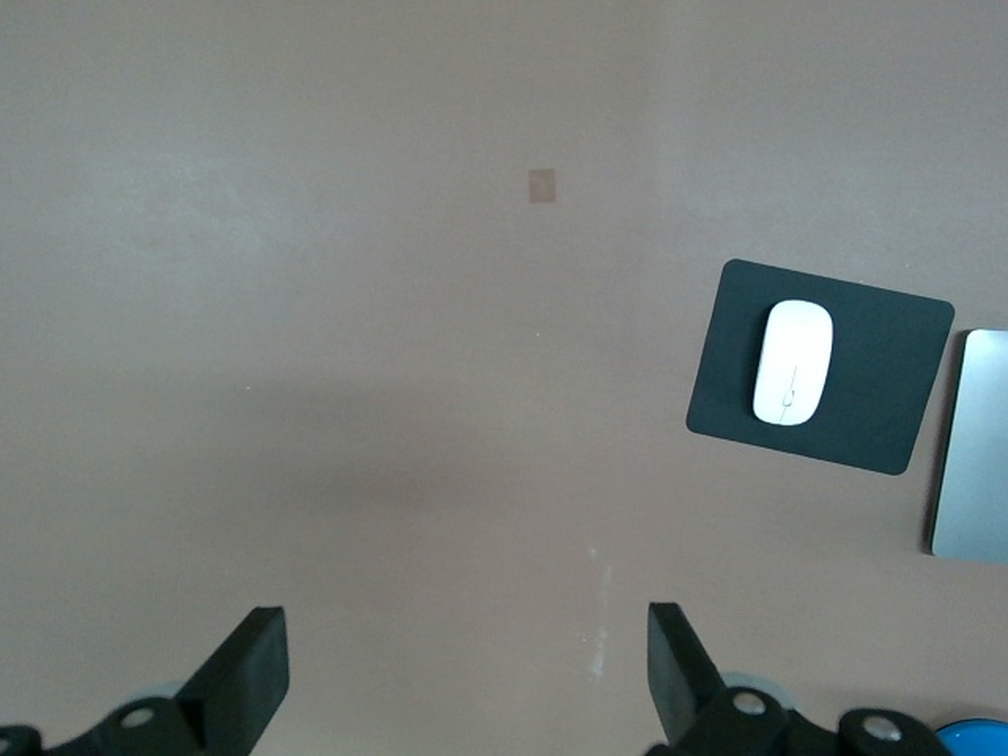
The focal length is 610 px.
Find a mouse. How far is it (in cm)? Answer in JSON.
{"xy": [796, 353], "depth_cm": 53.7}
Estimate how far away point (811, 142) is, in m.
0.531
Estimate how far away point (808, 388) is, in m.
0.539
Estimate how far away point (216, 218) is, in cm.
58.4
